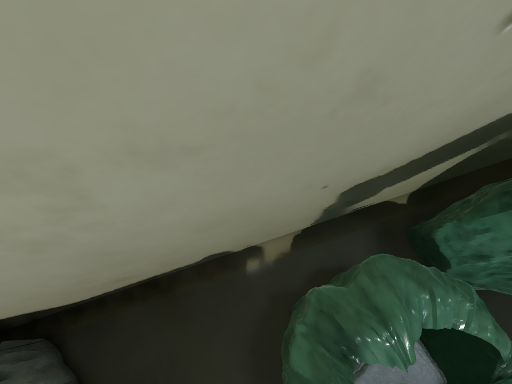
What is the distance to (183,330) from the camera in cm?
82.9

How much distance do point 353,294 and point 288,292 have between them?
1.191ft

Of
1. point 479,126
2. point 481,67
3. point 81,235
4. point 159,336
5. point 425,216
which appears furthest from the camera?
point 425,216

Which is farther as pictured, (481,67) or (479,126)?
(479,126)

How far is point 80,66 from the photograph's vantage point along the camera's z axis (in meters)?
0.130

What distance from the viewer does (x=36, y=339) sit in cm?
82.3

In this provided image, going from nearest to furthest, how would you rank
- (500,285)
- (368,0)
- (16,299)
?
(368,0), (16,299), (500,285)

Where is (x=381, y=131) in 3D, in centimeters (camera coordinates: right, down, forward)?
(18.9, -9.1, 32.8)

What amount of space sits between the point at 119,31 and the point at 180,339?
0.972 m

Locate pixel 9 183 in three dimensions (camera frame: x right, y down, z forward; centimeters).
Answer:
(-21.8, -0.8, 19.3)

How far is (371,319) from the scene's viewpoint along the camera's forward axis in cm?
46.6

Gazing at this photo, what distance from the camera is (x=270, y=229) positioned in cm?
69.7

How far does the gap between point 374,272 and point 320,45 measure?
54.2 centimetres

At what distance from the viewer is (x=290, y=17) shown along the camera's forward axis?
14.2 centimetres

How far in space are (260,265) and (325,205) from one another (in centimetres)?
41.2

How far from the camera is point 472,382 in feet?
1.923

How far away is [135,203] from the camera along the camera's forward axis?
0.291 m

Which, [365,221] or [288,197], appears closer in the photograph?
[288,197]

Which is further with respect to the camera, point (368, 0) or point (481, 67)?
point (481, 67)

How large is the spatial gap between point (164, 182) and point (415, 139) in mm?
434

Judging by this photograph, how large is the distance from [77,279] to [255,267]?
57.5 centimetres

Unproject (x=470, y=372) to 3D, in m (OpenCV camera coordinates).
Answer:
(0.593, 0.499, 0.603)

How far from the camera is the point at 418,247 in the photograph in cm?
85.0
